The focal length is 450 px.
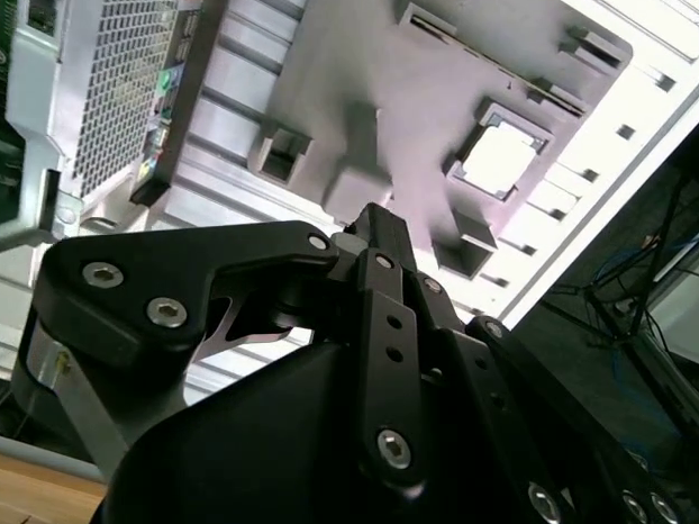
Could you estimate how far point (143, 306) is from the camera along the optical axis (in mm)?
75

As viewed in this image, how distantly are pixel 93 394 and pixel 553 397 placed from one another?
0.10m

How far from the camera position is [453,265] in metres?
0.37

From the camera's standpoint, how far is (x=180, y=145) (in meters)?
0.34

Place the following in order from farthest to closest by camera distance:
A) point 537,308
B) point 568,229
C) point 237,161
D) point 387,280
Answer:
point 537,308, point 568,229, point 237,161, point 387,280

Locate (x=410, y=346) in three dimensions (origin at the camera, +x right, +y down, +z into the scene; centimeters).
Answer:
(1.3, 1.7, 9.2)

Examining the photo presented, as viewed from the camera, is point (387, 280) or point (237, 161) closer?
point (387, 280)

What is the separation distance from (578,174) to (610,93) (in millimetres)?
64

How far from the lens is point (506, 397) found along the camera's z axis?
89mm

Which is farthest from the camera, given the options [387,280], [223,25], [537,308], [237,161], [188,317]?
[537,308]

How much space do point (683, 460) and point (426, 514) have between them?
2.36 m

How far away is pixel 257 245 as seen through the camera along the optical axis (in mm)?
104

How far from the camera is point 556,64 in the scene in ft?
1.02

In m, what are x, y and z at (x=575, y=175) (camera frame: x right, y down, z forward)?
(0.184, -0.070, 0.359)

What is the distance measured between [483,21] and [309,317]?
27.3 cm

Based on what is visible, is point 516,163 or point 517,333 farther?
point 517,333

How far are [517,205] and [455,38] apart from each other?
0.470ft

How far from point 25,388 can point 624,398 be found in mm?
1951

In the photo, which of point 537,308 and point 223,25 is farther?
point 537,308

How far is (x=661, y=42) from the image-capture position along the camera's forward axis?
306mm

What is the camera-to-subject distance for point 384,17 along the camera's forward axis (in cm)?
29.9

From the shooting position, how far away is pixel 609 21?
0.30m

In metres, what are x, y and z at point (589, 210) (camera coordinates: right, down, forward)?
(0.204, -0.044, 0.377)
